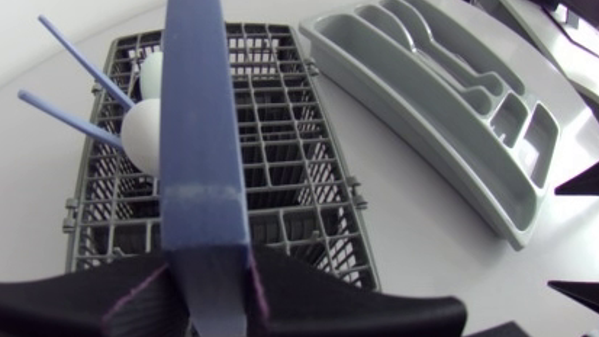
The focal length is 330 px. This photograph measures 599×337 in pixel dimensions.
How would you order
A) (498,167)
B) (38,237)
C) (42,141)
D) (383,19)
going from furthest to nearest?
1. (383,19)
2. (498,167)
3. (42,141)
4. (38,237)

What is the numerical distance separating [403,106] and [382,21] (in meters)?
0.193

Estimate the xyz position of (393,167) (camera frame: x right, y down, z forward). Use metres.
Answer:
(0.101, 0.000, 0.342)

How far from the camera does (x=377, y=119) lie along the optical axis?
37.7cm

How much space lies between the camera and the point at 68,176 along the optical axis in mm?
269

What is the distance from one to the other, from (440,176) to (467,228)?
2.60 inches

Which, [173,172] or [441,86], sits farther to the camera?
[441,86]

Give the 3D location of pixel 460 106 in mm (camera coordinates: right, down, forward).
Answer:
(194, -70, 353)

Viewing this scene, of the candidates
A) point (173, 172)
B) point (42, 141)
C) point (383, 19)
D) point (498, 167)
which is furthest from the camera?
point (383, 19)

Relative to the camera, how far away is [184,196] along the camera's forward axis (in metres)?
0.067

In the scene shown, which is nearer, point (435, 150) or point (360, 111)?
point (435, 150)

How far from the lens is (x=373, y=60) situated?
0.414 metres

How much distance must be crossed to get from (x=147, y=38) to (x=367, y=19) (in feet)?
1.100

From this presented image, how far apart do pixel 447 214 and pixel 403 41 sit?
0.251 m

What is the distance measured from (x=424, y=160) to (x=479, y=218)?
92 mm

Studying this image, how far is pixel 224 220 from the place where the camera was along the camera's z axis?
0.066 m

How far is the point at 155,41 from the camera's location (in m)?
0.221

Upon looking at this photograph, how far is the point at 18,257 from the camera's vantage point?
212 mm

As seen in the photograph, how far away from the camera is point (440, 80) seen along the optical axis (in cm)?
36.0

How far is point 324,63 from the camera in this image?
15.18 inches

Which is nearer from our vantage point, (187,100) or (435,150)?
(187,100)

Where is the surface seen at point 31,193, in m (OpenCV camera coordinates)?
(-0.265, 0.028, 0.248)

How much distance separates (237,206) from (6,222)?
31.6cm
